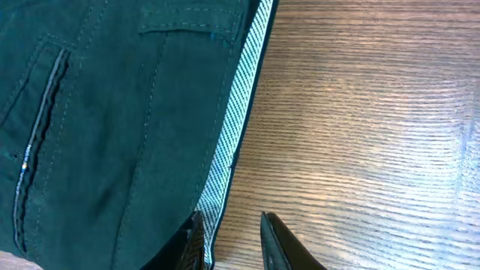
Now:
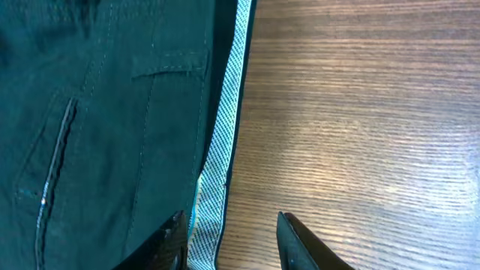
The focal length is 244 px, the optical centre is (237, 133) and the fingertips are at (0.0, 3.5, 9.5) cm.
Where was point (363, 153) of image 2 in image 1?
[347, 113]
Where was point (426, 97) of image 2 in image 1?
[414, 51]
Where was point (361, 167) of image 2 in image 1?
[344, 128]
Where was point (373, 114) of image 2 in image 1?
[359, 70]
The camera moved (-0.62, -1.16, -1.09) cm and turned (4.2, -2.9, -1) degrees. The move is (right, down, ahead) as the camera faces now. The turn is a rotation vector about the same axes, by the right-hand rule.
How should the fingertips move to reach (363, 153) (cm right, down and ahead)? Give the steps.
Same point in image 1: (347, 113)
Lens distortion: small
Corrected for the turn = (347, 113) rotated by (-4.2, 2.9, 1) degrees = (362, 133)
Parallax in y = 133 - 153 = -20 px
Pixels from centre = 133 - 133 = 0 px
Depth = (focal length * move down - pixels from centre * move ahead) / parallax = (244 * (-1.16) - 0 * (-1.09)) / (-20) = (-283.04 - 0) / (-20) = -283.04 / (-20) = 14.2 cm
Right of the camera = (x - centre x) * depth / focal length = (363 - 237) * 14.2 / 244 = 7.3 cm
Down from the camera = (y - centre y) * depth / focal length = (153 - 133) * 14.2 / 244 = 1.2 cm
From the fingertips = (right, down, depth) - fingertips = (7.3, 1.2, 14.2) - (0.0, 3.5, 9.5) = (7.3, -2.3, 4.7) cm
Between the fingers? no
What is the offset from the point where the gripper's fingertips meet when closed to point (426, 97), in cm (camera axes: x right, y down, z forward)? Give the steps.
Same point in image 1: (414, 51)
Lens distortion: small
Corrected for the turn = (414, 51) rotated by (-4.2, 2.9, 1) degrees = (431, 71)
Parallax in y = 71 - 97 = -26 px
Pixels from centre = 71 - 133 = -62 px
Depth = (focal length * move down - pixels from centre * move ahead) / parallax = (244 * (-1.16) - (-62) * (-1.09)) / (-26) = (-283.04 - 67.58) / (-26) = -350.62 / (-26) = 13.5 cm
Right of the camera = (x - centre x) * depth / focal length = (426 - 237) * 13.5 / 244 = 10.5 cm
Down from the camera = (y - centre y) * depth / focal length = (97 - 133) * 13.5 / 244 = -2.0 cm
From the fingertips = (right, down, depth) - fingertips = (10.5, -2.0, 13.5) - (0.0, 3.5, 9.5) = (10.5, -5.5, 4.0) cm
Between the fingers? no
